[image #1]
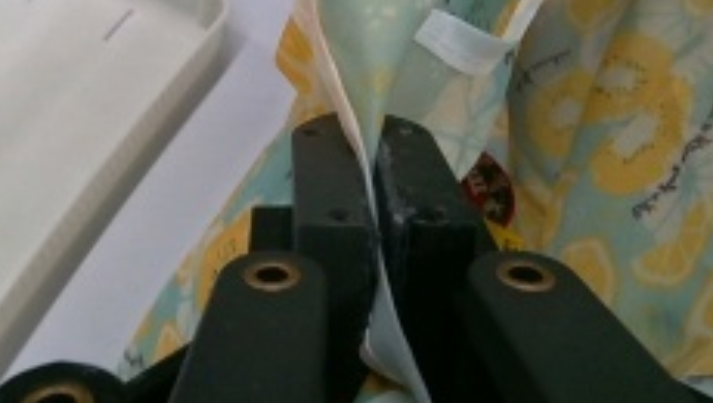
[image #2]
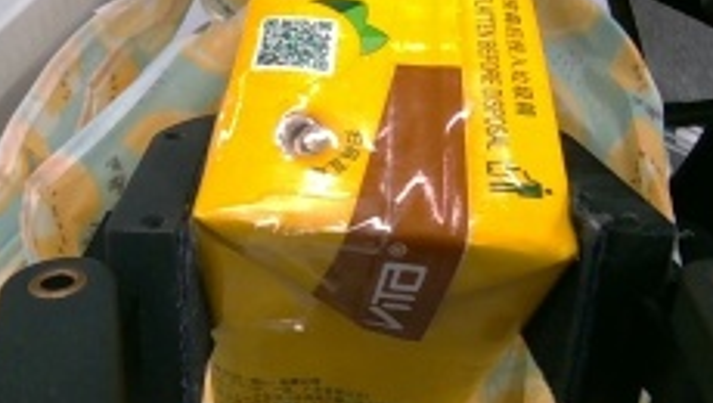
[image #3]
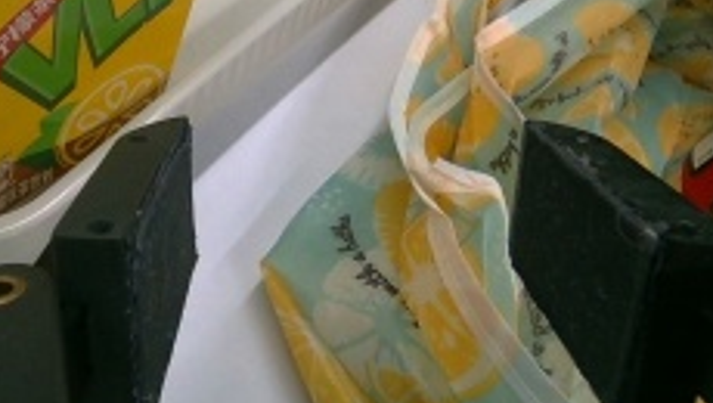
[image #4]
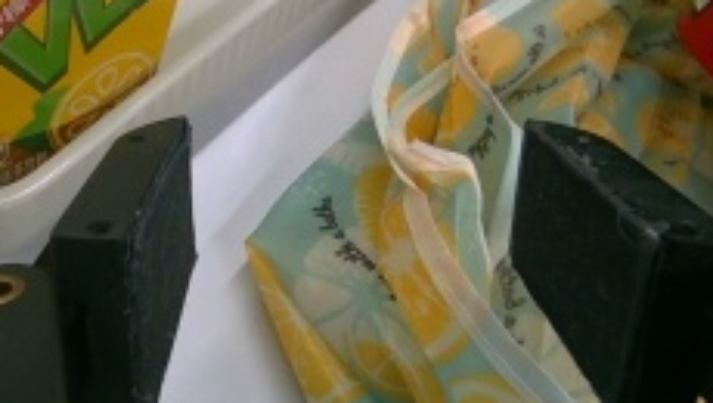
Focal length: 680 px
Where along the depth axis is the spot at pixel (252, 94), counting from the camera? Maybe 23 centimetres.
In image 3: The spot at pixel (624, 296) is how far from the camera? Roughly 8 centimetres.
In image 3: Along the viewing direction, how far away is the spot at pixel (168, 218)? Close to 9 centimetres.
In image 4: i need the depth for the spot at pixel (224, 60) Around 20 centimetres.
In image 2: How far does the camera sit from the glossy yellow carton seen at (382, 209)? 7 centimetres from the camera.
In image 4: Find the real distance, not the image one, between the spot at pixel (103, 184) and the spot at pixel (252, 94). Around 15 centimetres.
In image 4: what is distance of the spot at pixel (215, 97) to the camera Roughly 22 centimetres from the viewpoint.
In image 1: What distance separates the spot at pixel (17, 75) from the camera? I'd say 41 centimetres.
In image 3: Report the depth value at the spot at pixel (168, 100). I'd estimate 16 centimetres.
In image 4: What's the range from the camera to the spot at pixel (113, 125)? The spot at pixel (113, 125) sits about 16 centimetres away.
